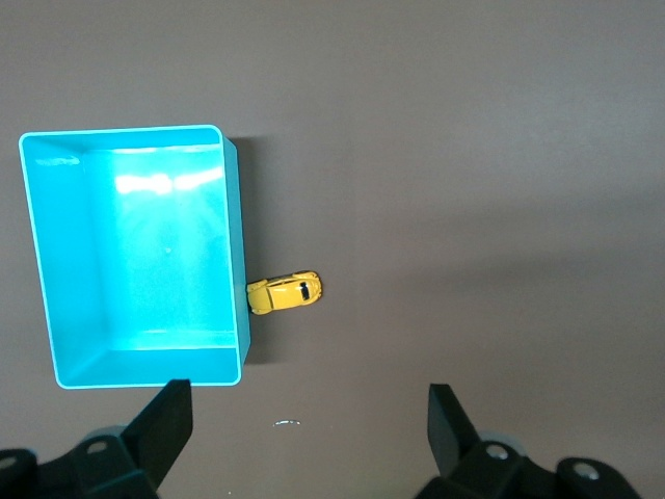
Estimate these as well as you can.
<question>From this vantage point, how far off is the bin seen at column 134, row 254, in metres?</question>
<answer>0.587 m</answer>
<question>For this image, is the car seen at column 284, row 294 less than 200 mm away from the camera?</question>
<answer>nope</answer>
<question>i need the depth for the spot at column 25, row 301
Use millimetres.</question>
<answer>600 mm</answer>
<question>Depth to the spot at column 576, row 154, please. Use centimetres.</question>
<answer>55.8 cm</answer>
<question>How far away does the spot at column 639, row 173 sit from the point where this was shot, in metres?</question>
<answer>0.561 m</answer>
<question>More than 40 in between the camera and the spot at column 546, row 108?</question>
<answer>nope</answer>
